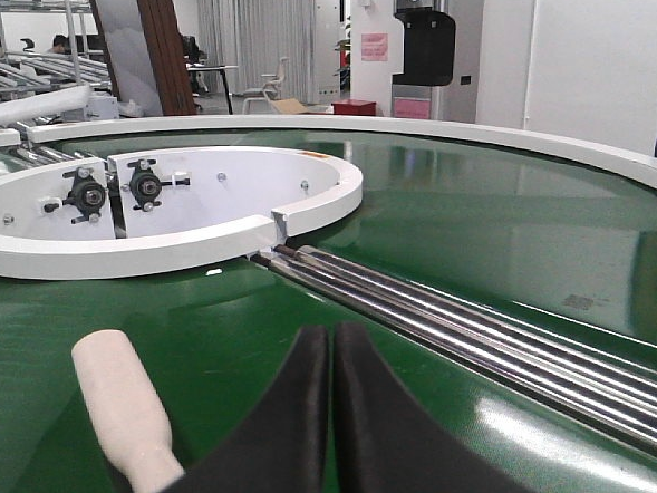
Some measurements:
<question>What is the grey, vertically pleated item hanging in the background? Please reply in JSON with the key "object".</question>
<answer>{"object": "curtain"}</answer>
<question>Give the depth of the surface at 54,434 relative to the camera. Use centimeters.</question>
<answer>38.9</answer>
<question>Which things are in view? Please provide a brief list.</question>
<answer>Metal rods, white curved rims, dark round fittings, a pale tapered object, a curtain, a chair</answer>
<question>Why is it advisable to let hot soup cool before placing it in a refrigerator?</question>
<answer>Hot soup can warm the refrigerator and the other food stored inside it.</answer>
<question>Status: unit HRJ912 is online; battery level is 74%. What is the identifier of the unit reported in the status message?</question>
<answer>HRJ912</answer>
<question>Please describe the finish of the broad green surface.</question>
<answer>The green surface is smooth and glossy, with bright reflections of light upon it.</answer>
<question>Has the surface at 241,161 got more than 89 centimetres of space between it and the camera? (Y/N)</question>
<answer>Y</answer>
